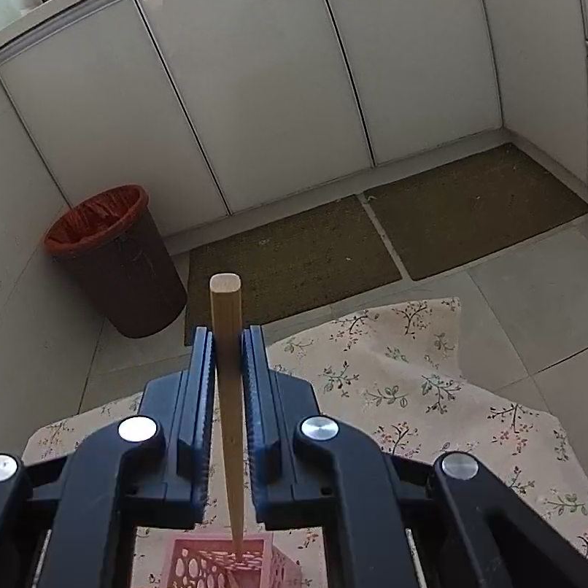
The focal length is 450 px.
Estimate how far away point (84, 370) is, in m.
0.981
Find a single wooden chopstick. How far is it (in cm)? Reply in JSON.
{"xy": [227, 334], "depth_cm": 11.1}
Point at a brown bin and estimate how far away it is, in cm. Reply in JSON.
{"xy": [121, 261], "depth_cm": 92.3}
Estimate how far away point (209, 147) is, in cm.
108.4
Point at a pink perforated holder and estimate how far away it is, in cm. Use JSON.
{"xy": [281, 582], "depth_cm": 23.8}
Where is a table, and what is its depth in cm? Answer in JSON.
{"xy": [442, 392], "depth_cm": 37.3}
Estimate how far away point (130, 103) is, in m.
1.017
